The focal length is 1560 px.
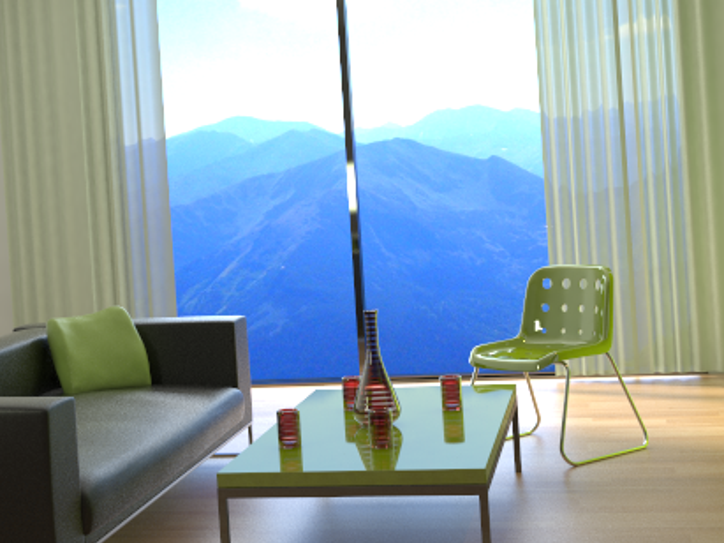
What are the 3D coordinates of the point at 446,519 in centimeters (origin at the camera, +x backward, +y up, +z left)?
(-554, -86, -29)

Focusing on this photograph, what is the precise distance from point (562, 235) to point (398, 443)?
3.70m

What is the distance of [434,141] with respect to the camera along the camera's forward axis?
49.2ft

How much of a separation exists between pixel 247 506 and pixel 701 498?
164 centimetres

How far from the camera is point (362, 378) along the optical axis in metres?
5.45

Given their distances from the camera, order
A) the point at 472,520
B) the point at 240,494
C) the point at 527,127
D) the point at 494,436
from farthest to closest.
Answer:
1. the point at 527,127
2. the point at 472,520
3. the point at 494,436
4. the point at 240,494

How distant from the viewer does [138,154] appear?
8968 mm

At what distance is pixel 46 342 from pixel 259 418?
1658 millimetres

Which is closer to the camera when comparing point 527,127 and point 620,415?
point 620,415

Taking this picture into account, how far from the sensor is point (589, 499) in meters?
5.74

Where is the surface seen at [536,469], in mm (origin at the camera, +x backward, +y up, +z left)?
(-6321, -780, -683)

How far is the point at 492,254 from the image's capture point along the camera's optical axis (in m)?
15.0

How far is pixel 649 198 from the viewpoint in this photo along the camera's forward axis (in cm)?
856

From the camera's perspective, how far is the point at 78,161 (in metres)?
8.99

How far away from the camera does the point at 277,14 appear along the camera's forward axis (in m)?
15.0

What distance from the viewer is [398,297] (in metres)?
15.1

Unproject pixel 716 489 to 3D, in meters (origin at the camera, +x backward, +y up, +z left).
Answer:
(-5.82, -0.78, -1.27)

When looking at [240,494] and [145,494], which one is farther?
[145,494]

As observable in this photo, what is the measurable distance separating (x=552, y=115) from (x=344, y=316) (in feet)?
22.4

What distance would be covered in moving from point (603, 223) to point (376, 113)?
21.8 feet

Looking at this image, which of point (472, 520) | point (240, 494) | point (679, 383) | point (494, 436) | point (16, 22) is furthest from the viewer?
point (16, 22)

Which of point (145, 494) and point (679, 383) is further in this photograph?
point (679, 383)

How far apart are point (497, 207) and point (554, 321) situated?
26.7 feet
